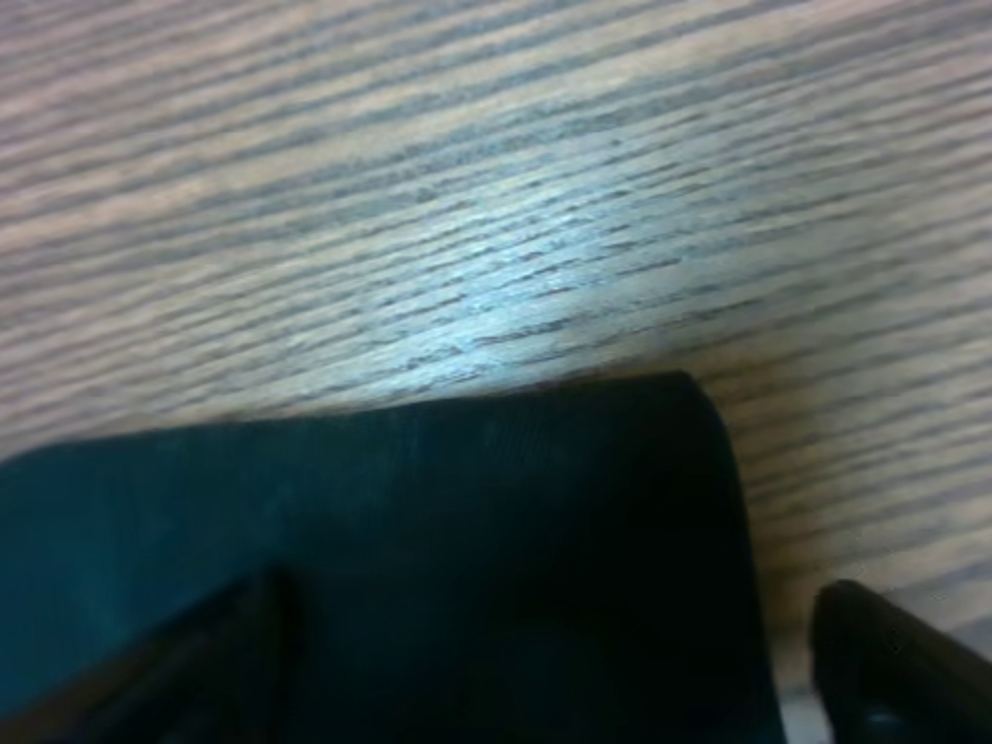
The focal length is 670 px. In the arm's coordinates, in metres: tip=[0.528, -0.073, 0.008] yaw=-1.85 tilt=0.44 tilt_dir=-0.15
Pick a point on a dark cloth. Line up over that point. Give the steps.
Dark cloth: pixel (501, 534)
Spot straight below the gripper: (545, 598)
Offset right in the image ≈ -0.007 m
Offset up in the image ≈ 0.009 m
Image right, in the arm's axes = (cos(yaw), sin(yaw)) = (cos(-1.85), sin(-1.85)) = (-0.276, -0.961)
Image up, in the arm's axes = (-sin(yaw), cos(yaw)) = (0.961, -0.276)
Move = offset right · image right + offset up · image up = -0.007 · (-0.276, -0.961) + 0.009 · (0.961, -0.276) = (0.011, 0.004) m
New position = tip + move = (0.528, -0.073) + (0.011, 0.004) = (0.539, -0.069) m
Distance to move = √(0.011² + 0.004²) = 0.012 m
Lined up before the move (within 0.02 m)? 0.012 < 0.02, so yes
